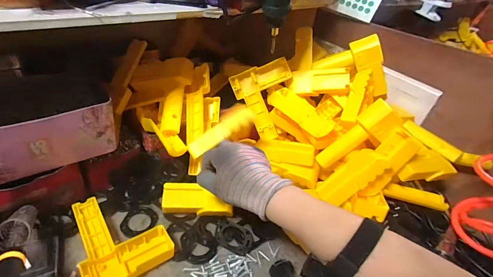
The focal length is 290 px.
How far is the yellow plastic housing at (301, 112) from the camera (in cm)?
51.2
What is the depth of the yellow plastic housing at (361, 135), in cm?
48.0
